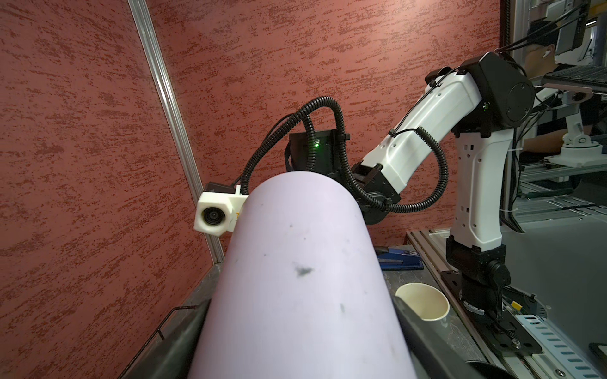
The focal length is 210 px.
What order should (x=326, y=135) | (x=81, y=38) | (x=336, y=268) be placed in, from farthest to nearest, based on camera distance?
(x=81, y=38), (x=326, y=135), (x=336, y=268)

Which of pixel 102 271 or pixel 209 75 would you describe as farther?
pixel 209 75

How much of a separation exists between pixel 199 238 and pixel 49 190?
0.445 metres

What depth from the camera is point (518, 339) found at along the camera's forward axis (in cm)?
36.4

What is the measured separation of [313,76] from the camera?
26.04 inches

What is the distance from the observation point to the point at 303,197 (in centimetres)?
10.8

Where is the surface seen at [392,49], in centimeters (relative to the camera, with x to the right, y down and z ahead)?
(26.5, -37.6, 61.7)

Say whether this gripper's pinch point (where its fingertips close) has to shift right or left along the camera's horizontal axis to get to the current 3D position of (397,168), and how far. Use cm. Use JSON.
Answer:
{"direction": "right", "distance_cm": 13.4}

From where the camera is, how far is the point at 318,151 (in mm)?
261

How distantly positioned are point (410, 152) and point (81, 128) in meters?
0.658

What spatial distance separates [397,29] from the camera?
60.3 cm

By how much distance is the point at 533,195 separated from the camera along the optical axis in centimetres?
78.7

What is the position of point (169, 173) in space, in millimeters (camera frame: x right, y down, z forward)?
(-432, -43, 697)

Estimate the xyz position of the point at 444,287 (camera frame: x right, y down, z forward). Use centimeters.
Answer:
(34.2, 22.2, 50.8)

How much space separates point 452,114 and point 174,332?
1.272ft

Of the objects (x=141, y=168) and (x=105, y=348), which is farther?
(x=141, y=168)

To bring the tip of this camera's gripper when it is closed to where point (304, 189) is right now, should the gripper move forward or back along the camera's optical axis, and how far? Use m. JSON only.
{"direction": "forward", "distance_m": 0.018}

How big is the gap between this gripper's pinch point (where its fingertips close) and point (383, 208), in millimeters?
214

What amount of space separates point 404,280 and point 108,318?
0.699 meters

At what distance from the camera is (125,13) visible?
618 mm

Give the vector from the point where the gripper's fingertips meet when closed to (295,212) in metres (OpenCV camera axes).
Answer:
(-0.003, -0.040, 0.004)

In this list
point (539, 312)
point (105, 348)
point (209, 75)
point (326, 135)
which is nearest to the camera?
point (326, 135)

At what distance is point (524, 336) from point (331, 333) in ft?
1.728

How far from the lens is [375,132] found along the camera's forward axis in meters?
0.681

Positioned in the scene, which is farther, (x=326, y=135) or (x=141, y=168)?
(x=141, y=168)

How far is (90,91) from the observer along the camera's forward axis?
1.613 feet

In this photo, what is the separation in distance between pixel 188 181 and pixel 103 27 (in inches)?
17.46
